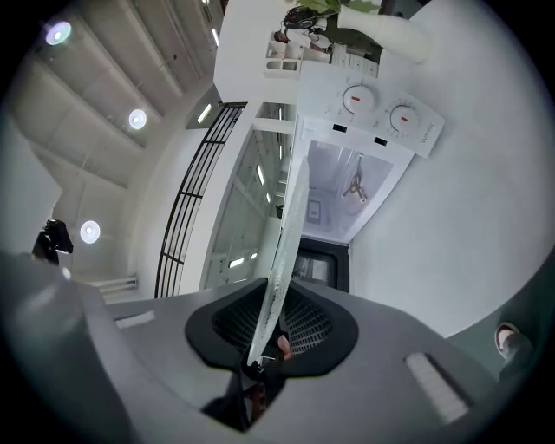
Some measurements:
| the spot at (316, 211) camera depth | 50.6 centimeters |
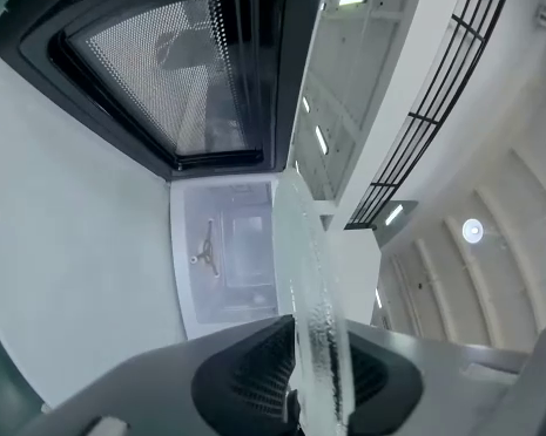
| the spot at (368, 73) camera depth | 212.1 centimeters |
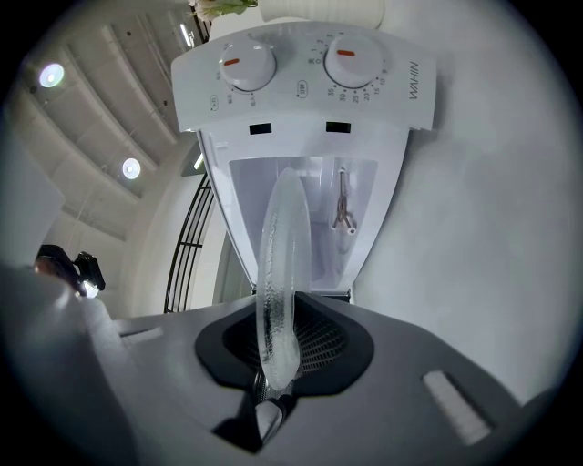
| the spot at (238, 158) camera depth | 14.3 centimeters |
